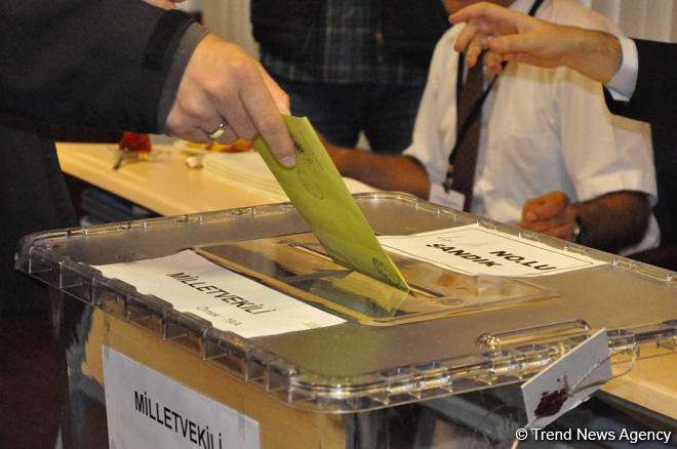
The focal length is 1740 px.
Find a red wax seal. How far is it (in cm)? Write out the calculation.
Position in the image: (552, 401)
Opposite edges: (535, 416), (568, 385)
Apparent size = sqrt((568 - 535)**2 + (416 - 385)**2) = 45 px
Real size ~ 4.1 cm
Distance from the camera = focal length * real size / apparent size = 1740 * 4.1 / 45 = 158.5 cm
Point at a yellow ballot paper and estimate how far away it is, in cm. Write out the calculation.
Position in the image: (330, 205)
Opposite edges: (285, 117), (400, 289)
Apparent size = sqrt((400 - 285)**2 + (289 - 117)**2) = 207 px
Real size ~ 20.7 cm
Distance from the camera = focal length * real size / apparent size = 1740 * 20.7 / 207 = 174.0 cm
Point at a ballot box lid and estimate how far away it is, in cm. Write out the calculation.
Position in the image: (370, 331)
Opposite edges: (16, 264), (673, 331)
Apparent size = sqrt((673 - 16)**2 + (331 - 264)**2) = 660 px
Real size ~ 63.5 cm
Distance from the camera = focal length * real size / apparent size = 1740 * 63.5 / 660 = 167.4 cm
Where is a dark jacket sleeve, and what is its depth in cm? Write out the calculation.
Position in the image: (652, 87)
Opposite edges: (649, 122), (658, 42)
Apparent size = sqrt((658 - 649)**2 + (122 - 42)**2) = 81 px
Real size ~ 12.4 cm
Distance from the camera = focal length * real size / apparent size = 1740 * 12.4 / 81 = 266.4 cm
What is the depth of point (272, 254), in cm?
186.9
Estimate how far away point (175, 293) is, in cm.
170.8
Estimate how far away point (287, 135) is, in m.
1.750
